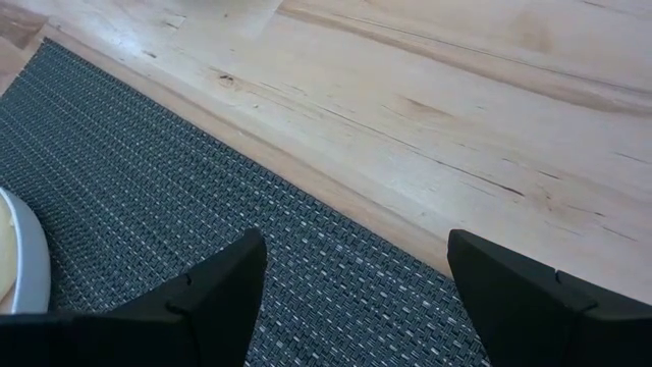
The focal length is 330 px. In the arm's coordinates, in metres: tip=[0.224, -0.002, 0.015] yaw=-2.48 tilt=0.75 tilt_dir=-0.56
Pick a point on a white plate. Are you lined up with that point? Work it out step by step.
White plate: at (31, 297)
Where the gripper would land, going straight down: (376, 254)
Error right in the image ≈ -0.180 m
Error up in the image ≈ -0.017 m
Image right, in the arm's axes = (cos(yaw), sin(yaw)) = (cos(-2.48), sin(-2.48)) = (-0.789, -0.614)
Image up, in the arm's axes = (-sin(yaw), cos(yaw)) = (0.614, -0.789)
Move = error right × image right + error up × image up = -0.180 × (-0.789, -0.614) + (-0.017) × (0.614, -0.789) = (0.132, 0.124) m
New position = tip + move = (0.224, -0.002) + (0.132, 0.124) = (0.356, 0.122) m
Distance to move = √(0.132² + 0.124²) = 0.181 m
Lined up (within 0.02 m)? 0.181 ≥ 0.02, so no
